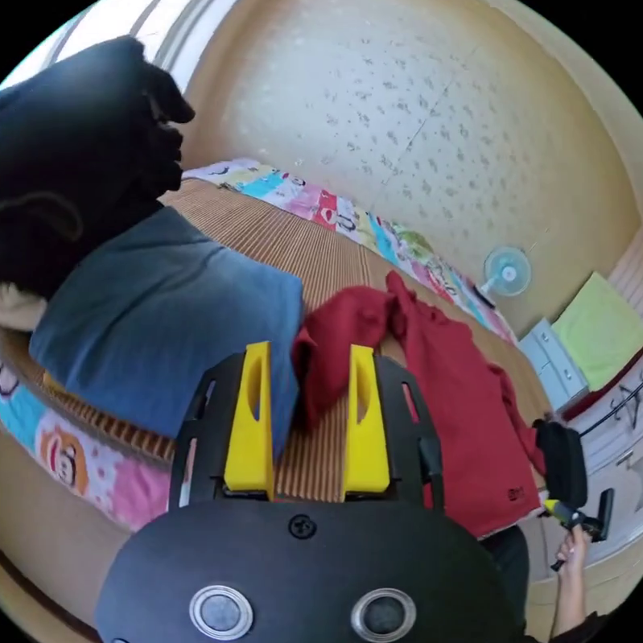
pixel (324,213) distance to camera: 0.966 metres
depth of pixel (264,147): 1.226 metres
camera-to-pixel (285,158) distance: 1.276 metres
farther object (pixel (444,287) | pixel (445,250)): Pixel (445,250)
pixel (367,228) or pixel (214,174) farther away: Pixel (367,228)
